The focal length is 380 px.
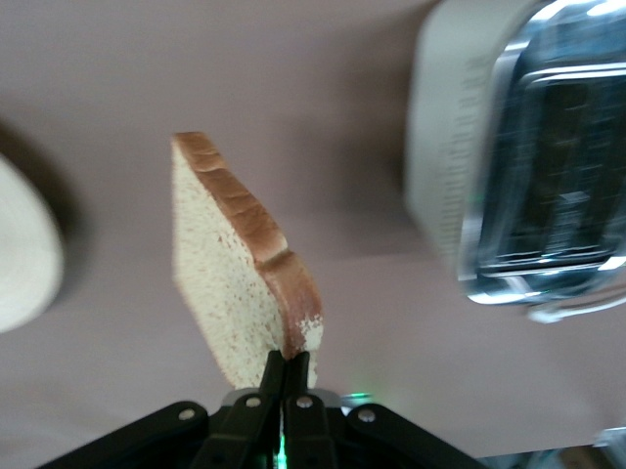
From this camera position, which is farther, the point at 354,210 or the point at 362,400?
the point at 362,400

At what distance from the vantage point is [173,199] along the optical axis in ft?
1.47

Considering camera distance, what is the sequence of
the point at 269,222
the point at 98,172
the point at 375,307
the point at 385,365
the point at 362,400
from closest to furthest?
the point at 269,222 < the point at 98,172 < the point at 375,307 < the point at 385,365 < the point at 362,400

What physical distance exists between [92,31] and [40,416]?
2.010 feet

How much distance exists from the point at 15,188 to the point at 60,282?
0.15 metres

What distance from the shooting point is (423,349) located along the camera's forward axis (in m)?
0.63

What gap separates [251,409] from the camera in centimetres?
11.3

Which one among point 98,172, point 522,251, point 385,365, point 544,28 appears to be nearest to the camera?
point 544,28

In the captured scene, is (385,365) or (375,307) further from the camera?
(385,365)

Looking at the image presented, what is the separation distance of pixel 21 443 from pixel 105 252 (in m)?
0.45

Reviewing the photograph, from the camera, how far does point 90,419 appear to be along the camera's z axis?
638 millimetres

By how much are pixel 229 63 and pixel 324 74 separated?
97 millimetres

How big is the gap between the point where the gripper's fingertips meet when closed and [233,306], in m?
0.04

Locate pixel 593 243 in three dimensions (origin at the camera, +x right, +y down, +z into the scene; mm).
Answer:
(234, 6, 316)

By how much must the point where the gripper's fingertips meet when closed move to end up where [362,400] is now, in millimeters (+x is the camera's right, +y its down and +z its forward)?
(96, 238, 519)

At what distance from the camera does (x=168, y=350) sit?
0.57m

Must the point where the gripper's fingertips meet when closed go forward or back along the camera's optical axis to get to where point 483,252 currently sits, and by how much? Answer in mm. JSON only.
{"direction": "forward", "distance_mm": 146}

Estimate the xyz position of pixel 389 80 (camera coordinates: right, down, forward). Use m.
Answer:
(0.079, -0.166, 0.402)

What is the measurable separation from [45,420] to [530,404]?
2.902 feet

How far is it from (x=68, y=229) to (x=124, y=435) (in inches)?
17.23

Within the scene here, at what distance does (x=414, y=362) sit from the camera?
643 millimetres

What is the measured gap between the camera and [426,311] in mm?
582

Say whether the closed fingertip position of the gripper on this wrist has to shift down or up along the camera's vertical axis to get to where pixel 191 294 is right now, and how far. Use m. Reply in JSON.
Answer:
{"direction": "up", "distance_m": 0.025}

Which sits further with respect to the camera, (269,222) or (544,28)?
(544,28)

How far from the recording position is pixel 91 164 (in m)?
0.42

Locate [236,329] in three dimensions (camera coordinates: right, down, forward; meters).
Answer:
(-0.039, 0.046, 0.184)

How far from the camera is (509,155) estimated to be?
0.27 meters
